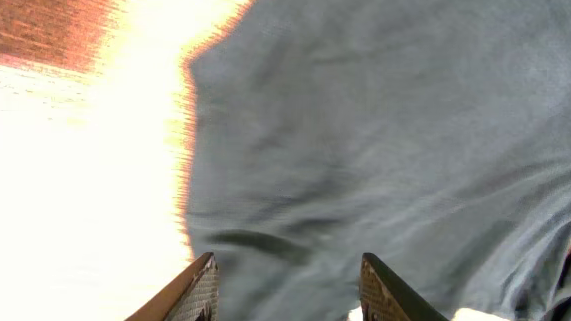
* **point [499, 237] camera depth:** 351 mm
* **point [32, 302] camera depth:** 169 mm
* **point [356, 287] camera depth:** 273 mm
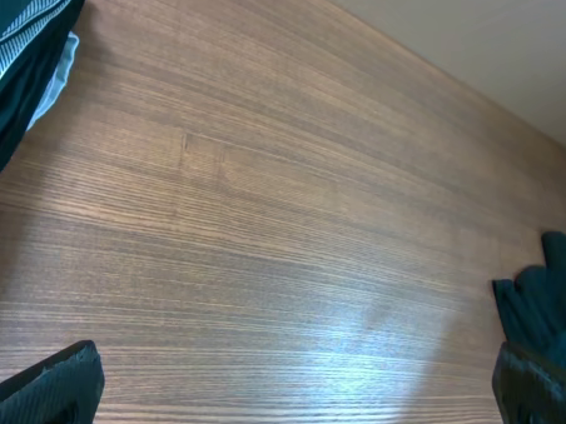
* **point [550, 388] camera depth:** 72 mm
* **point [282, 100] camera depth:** 441 mm
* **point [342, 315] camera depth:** 389 mm
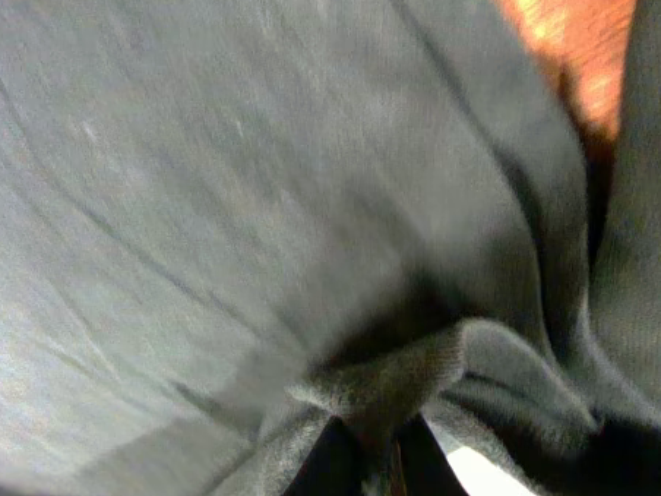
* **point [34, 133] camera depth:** 134 mm
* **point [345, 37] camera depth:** 88 mm
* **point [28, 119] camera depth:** 132 mm
